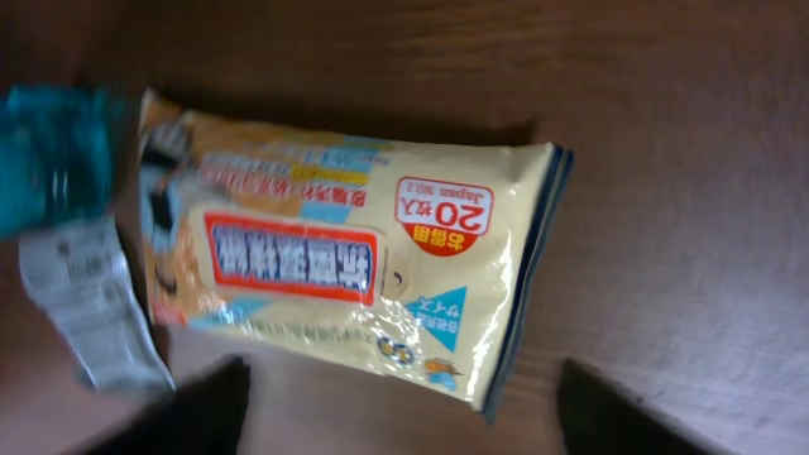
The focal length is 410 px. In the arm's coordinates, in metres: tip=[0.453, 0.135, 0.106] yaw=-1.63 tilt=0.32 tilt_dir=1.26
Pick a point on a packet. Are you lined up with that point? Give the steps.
Packet: pixel (344, 247)
Spot straight below the gripper: (463, 247)
Error right in the picture ≈ -0.051 m
Error up in the picture ≈ -0.005 m
Picture right, in the arm's axes = (cos(yaw), sin(yaw)) = (cos(-1.63), sin(-1.63)) = (-0.059, -0.998)
Picture up, in the arm's axes = (-sin(yaw), cos(yaw)) = (0.998, -0.059)
Move = error right × picture right + error up × picture up = -0.051 × (-0.059, -0.998) + (-0.005) × (0.998, -0.059) = (-0.002, 0.051) m
Target = tip + move = (0.453, 0.135) + (-0.002, 0.051) = (0.451, 0.186) m
Length of the move = √((-0.002)² + 0.051²) = 0.051 m
Lined up (within 0.02 m)? 0.051 ≥ 0.02, so no
